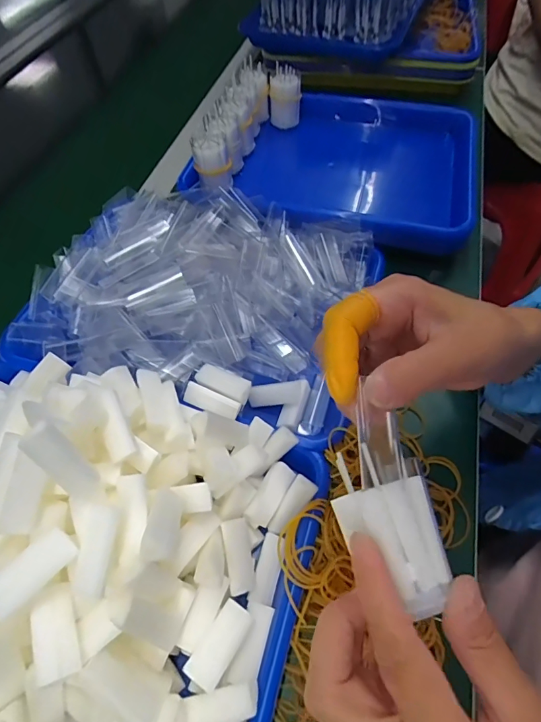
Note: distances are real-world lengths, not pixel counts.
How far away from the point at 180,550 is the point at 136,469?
60mm

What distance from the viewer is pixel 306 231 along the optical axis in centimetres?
44.9

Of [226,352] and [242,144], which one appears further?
[242,144]

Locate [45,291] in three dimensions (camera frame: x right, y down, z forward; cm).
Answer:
(-21.4, -6.6, 39.9)

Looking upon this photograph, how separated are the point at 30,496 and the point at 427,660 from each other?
21.4 centimetres

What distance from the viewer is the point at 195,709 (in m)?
0.240

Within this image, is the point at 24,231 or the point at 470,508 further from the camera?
the point at 24,231

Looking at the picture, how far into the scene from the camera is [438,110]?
1.849 ft

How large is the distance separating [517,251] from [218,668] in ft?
4.180

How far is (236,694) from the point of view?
0.800 feet

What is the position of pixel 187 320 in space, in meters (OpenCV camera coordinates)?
(-0.073, -0.036, 0.369)

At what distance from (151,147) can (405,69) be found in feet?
2.351

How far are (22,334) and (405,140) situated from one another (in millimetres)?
546

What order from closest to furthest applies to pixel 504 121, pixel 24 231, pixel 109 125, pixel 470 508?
pixel 470 508 → pixel 504 121 → pixel 109 125 → pixel 24 231

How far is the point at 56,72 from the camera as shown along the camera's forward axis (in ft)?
6.274

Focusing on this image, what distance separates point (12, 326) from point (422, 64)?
69.4cm

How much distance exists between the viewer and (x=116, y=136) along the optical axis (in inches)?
45.87

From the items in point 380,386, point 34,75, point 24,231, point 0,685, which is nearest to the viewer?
point 380,386

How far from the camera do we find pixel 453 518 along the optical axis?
322 millimetres

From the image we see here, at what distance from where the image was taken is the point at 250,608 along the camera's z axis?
27.8 cm

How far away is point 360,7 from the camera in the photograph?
63.0cm

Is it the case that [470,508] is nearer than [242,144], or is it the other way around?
[470,508]

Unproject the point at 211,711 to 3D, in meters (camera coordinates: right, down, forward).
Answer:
(-0.034, 0.198, 0.239)
